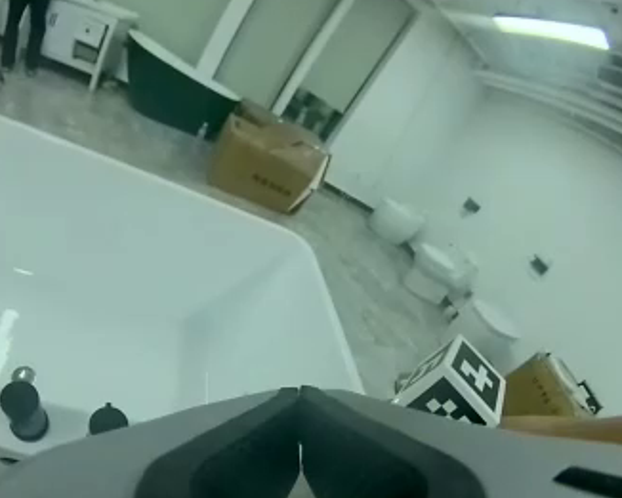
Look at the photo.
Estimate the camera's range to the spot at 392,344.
approximately 1948 millimeters
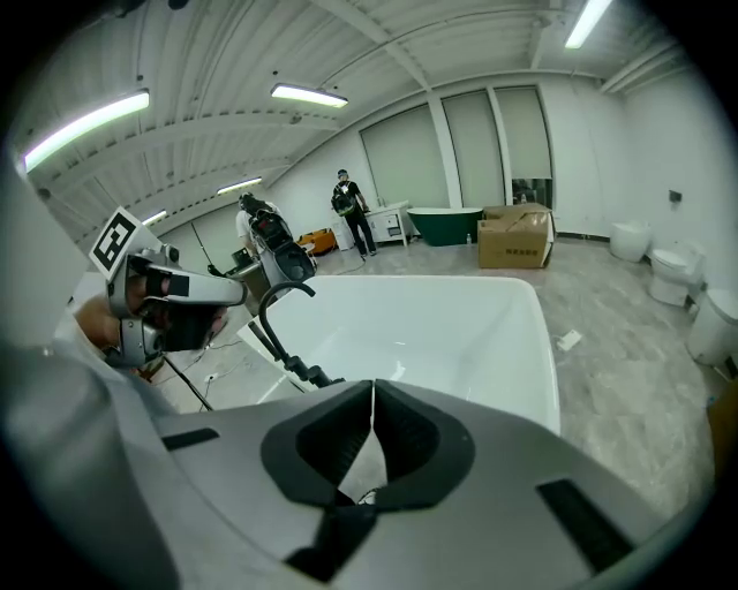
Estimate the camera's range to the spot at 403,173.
approximately 3125 millimeters
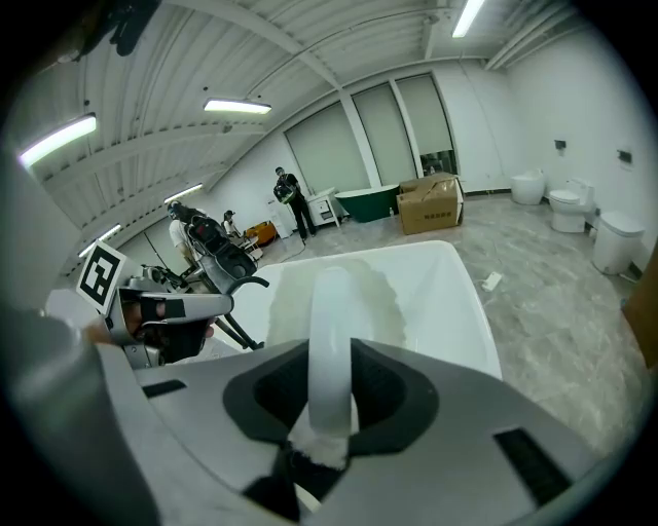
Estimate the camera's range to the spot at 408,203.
approximately 1803 millimeters
